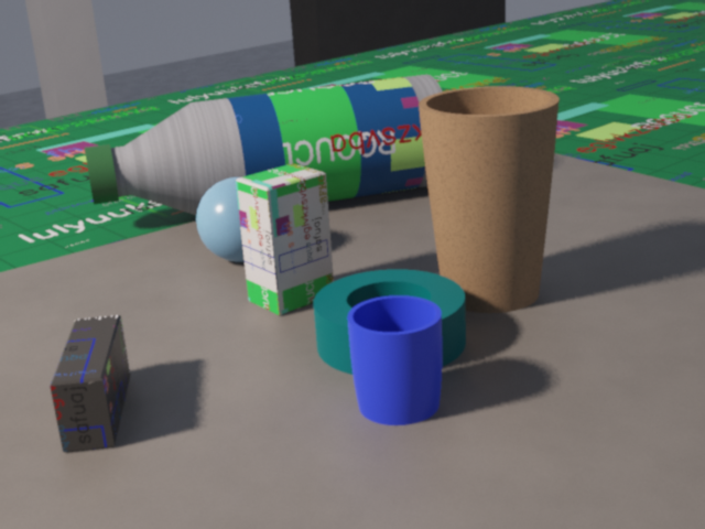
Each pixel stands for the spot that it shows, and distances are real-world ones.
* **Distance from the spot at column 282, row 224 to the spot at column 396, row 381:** 107 mm
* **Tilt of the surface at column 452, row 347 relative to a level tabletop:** 90°
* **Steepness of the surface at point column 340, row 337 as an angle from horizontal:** 90°
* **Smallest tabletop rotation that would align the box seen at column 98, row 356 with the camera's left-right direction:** 84°
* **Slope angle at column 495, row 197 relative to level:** 85°
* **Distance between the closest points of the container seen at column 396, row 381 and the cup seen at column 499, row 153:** 61 mm
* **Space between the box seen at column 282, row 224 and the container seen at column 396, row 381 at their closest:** 75 mm
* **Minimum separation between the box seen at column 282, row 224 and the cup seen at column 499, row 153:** 41 mm
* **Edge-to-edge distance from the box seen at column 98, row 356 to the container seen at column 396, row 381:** 79 mm
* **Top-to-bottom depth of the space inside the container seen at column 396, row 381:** 32 mm
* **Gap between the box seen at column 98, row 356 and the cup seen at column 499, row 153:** 129 mm
